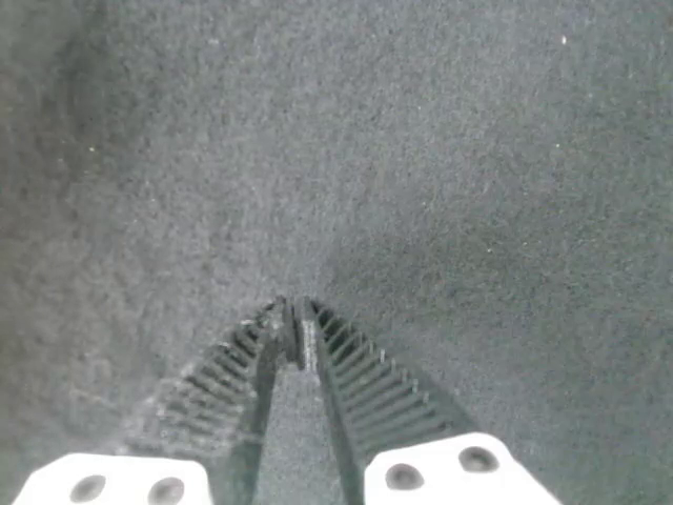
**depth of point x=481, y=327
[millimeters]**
144 millimeters.

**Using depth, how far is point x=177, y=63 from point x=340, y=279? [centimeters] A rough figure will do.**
7 centimeters.

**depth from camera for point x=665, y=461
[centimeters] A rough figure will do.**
15 centimeters.

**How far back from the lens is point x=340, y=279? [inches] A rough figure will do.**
6 inches.

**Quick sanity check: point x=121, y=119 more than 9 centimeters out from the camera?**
Yes.

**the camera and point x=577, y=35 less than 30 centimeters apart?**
Yes.

